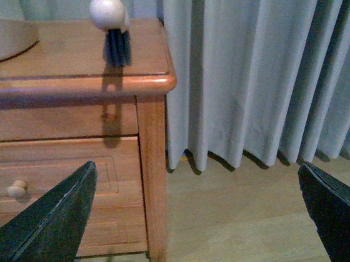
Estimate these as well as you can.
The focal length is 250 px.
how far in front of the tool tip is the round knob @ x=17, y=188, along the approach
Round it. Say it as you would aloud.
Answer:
Eight inches
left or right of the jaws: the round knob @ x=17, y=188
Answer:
Left
